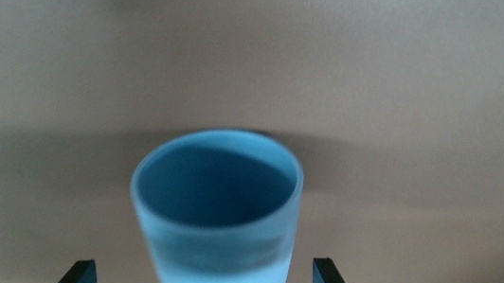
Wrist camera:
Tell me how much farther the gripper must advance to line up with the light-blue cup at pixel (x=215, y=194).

5.2 centimeters

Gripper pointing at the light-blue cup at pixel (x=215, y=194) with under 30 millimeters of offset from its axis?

yes

